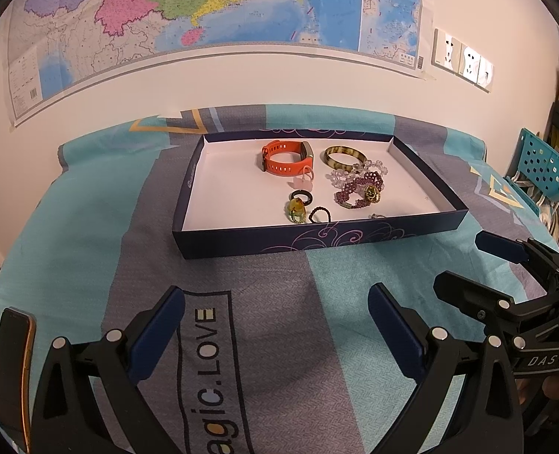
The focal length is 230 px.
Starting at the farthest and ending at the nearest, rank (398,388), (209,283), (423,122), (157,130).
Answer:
(423,122), (157,130), (209,283), (398,388)

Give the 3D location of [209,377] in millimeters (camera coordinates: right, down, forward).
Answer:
(-42, 91, 112)

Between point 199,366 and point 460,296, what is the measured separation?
15.9 cm

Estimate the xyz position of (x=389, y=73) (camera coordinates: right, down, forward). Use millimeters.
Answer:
(209, -287, 320)

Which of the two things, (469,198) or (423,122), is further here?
(423,122)

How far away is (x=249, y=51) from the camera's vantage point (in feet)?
0.913

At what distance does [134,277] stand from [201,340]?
0.262 feet

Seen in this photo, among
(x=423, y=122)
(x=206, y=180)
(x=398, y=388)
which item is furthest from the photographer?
(x=423, y=122)

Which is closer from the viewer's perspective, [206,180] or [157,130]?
[206,180]

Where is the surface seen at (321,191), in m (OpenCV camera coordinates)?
(0.046, -0.039, 0.244)

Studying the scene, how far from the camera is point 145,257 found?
0.171 metres

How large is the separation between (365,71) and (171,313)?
17.39 inches

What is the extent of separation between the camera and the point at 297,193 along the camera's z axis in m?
0.236

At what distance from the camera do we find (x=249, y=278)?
0.167 meters

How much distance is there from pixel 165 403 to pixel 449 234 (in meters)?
0.301

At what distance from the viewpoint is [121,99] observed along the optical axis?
283 millimetres

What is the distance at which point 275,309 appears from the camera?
0.150 meters

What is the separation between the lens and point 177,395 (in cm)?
9.9

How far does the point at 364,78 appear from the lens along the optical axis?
0.328 metres

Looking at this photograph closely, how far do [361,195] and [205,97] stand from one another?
0.291 meters

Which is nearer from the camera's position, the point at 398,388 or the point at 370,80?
the point at 398,388

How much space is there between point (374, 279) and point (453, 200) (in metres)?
0.158

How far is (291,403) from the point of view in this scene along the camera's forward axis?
104 millimetres
